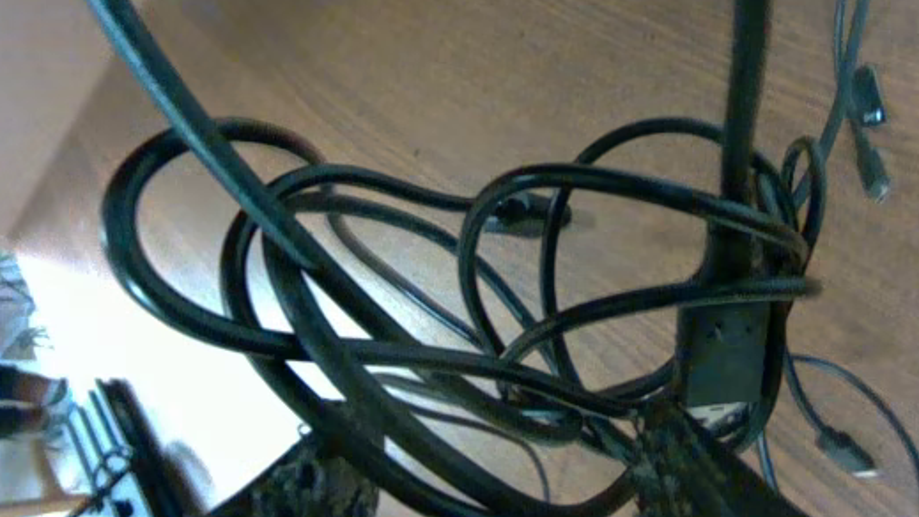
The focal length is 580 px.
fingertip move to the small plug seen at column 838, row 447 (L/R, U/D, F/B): right 148 mm, then down 139 mm, then forward 125 mm
